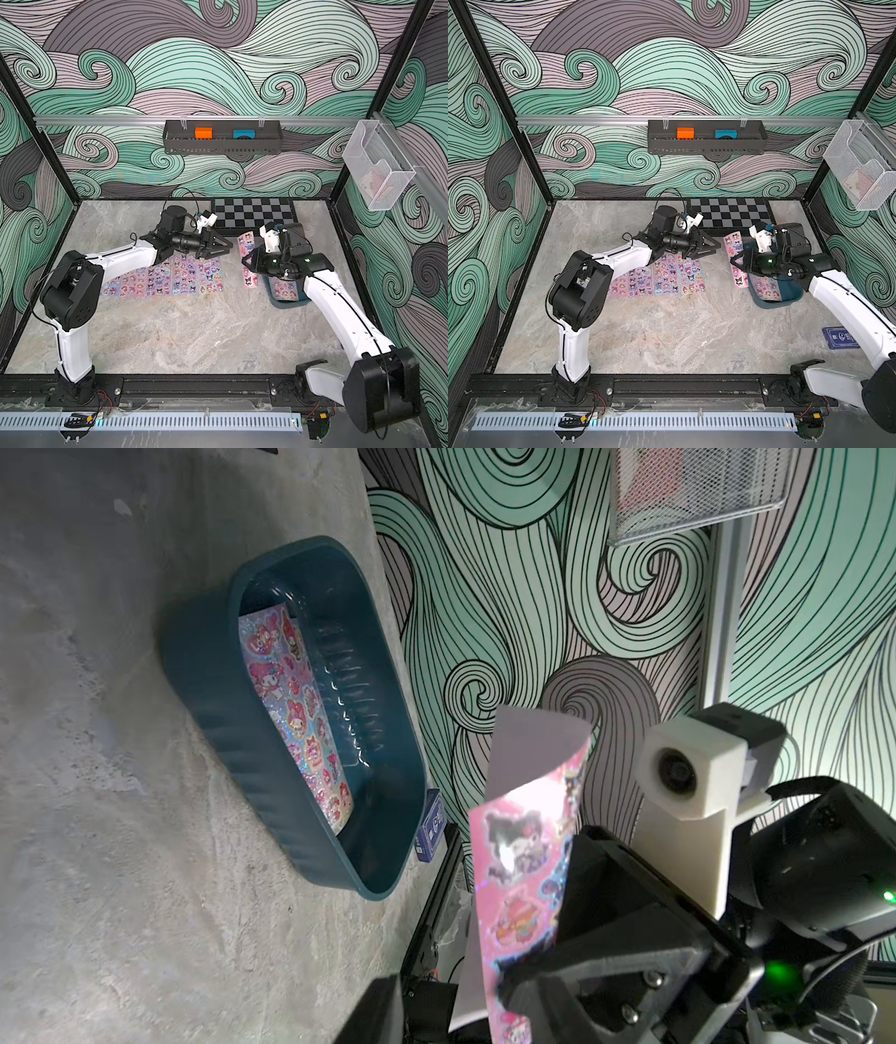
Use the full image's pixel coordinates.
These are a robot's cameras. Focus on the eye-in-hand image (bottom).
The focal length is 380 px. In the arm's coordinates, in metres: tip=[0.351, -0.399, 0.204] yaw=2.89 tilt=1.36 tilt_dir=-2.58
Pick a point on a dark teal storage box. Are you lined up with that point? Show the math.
Dark teal storage box: pixel (215, 714)
Going straight down, the gripper lands at: (5, 962)
Offset right in the picture ≈ 0.042 m
Offset up in the picture ≈ 0.119 m
Picture right, in the arm's axes = (cos(yaw), sin(yaw)) = (cos(2.89), sin(2.89)) = (-0.969, 0.249)
Picture up, in the arm's axes = (-sin(yaw), cos(yaw)) = (-0.249, -0.969)
Move = offset right × picture right + offset up × picture up = 0.042 × (-0.969, 0.249) + 0.119 × (-0.249, -0.969) = (-0.070, -0.105) m
Goal = tip + move = (0.351, -0.399) + (-0.070, -0.105) = (0.281, -0.504) m
Length of the move = √((-0.070)² + (-0.105)²) = 0.126 m
Lined up (within 0.02 m)? 0.126 ≥ 0.02, so no
